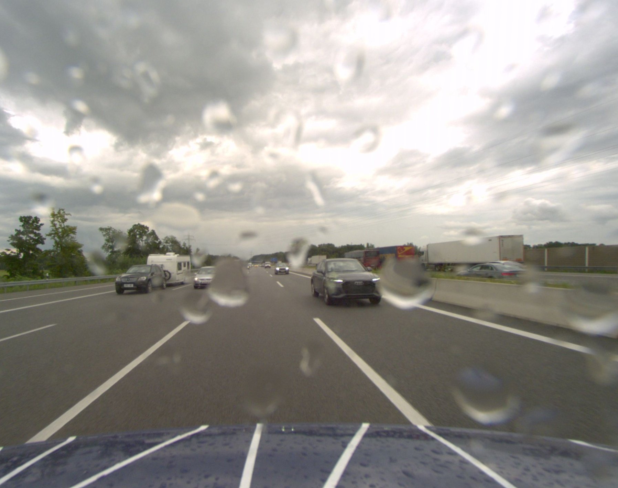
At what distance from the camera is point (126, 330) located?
24.5 feet

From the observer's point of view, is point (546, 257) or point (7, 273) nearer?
point (7, 273)

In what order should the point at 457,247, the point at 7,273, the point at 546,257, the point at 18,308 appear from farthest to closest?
the point at 546,257
the point at 457,247
the point at 7,273
the point at 18,308

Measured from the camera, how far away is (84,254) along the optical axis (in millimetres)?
40274

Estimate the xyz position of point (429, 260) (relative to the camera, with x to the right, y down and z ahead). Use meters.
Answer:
(17.02, 2.62, 49.56)

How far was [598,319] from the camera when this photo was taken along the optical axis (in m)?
6.81

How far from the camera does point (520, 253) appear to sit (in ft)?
116

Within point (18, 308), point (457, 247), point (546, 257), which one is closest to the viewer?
point (18, 308)

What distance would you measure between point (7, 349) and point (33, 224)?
116ft

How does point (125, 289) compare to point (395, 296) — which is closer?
point (395, 296)

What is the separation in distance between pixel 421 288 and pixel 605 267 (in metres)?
35.0

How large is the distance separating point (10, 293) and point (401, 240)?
44.3m

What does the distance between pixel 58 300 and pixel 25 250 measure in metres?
24.5

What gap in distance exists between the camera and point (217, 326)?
8.04 meters

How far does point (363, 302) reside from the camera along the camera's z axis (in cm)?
1265

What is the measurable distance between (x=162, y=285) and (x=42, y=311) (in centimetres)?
865

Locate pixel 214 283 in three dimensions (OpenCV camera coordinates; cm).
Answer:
(-631, 256, 1959)

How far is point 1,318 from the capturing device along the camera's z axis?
30.0ft

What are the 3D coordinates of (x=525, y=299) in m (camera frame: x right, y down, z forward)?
(5.08, 1.39, 8.40)

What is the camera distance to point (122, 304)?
1258 cm

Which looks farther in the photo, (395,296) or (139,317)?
(395,296)

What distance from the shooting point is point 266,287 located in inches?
815

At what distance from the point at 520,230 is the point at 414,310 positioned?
30.4 meters
